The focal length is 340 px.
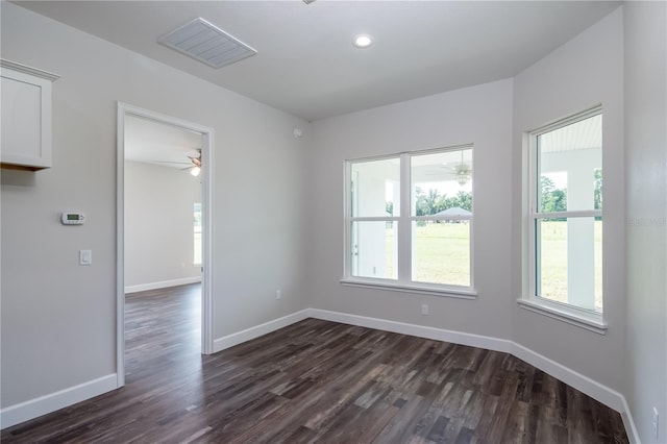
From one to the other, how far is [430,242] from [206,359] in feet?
9.25

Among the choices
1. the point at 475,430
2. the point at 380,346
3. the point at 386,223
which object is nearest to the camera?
the point at 475,430

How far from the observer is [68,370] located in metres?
2.53

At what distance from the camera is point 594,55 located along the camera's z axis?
2611mm

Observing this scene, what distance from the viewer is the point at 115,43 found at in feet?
9.11

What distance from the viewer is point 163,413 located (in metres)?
2.43

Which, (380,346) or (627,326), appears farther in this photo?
(380,346)

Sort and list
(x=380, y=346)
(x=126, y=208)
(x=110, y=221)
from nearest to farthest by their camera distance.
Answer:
(x=110, y=221) < (x=380, y=346) < (x=126, y=208)

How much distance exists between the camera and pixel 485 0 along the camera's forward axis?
227 cm

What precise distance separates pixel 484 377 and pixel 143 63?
13.5 feet

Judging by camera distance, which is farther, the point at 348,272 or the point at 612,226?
the point at 348,272

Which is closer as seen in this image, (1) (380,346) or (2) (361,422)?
(2) (361,422)

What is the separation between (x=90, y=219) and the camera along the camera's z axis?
2.67 m

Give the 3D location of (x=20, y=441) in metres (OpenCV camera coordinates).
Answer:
(-1.95, 1.37, 2.10)

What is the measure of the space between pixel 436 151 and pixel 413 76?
0.99 metres

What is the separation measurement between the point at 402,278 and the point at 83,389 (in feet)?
10.9

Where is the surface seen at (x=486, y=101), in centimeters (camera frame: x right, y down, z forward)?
(166, -131, 366)

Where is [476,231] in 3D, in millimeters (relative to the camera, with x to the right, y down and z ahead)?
(1590, 110, 3742)

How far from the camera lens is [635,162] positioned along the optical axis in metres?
2.10

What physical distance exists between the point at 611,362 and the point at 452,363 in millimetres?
1244

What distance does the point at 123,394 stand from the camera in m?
2.70

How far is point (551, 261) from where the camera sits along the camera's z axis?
3156 millimetres

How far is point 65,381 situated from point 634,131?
4.28m
